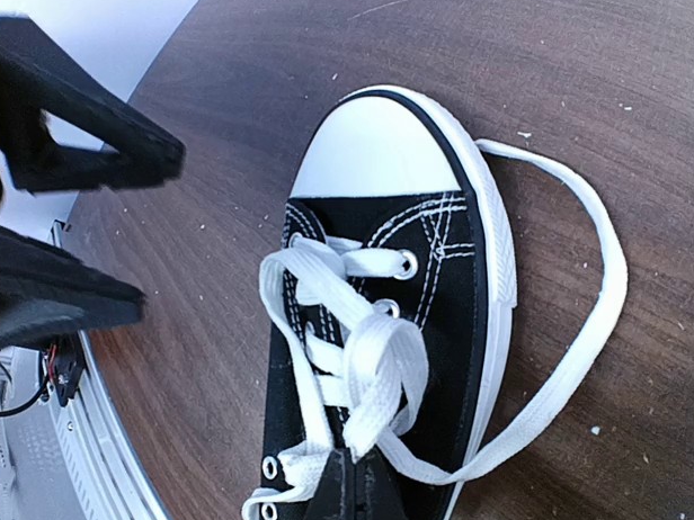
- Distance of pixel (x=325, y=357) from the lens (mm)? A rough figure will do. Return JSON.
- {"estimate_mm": 109}
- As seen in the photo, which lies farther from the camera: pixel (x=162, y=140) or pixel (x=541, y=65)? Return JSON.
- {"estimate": "pixel (x=541, y=65)"}
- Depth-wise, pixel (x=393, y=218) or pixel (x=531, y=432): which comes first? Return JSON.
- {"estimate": "pixel (x=531, y=432)"}
